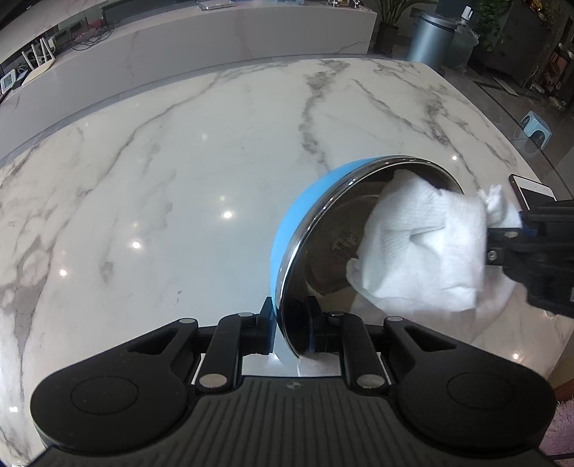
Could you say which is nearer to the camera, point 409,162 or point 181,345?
point 181,345

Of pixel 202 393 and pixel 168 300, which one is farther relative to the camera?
pixel 168 300

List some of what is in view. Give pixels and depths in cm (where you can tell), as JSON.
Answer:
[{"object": "desk", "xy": [178, 179], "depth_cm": 23.8}, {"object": "paper towel", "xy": [423, 244]}, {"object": "bowl", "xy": [304, 216]}]

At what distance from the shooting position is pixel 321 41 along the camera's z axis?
1156 mm

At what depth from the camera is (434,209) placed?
110 mm

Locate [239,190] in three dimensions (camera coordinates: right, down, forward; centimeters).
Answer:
(-4.8, -4.4, 23.8)

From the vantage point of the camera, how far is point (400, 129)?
310mm

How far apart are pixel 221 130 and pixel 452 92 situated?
0.453 meters

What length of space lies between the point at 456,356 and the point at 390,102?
378 millimetres

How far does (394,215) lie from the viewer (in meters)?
0.119

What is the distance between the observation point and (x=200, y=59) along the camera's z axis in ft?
3.347

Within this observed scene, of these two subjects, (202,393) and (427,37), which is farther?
(427,37)

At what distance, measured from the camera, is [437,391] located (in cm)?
5.0

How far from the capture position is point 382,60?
0.427 m

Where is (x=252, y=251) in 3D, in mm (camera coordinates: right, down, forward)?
(-32, 10, 211)

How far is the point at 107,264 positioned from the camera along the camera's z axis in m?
0.191

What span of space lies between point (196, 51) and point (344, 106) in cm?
109.1

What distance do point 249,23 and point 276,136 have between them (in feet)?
3.721
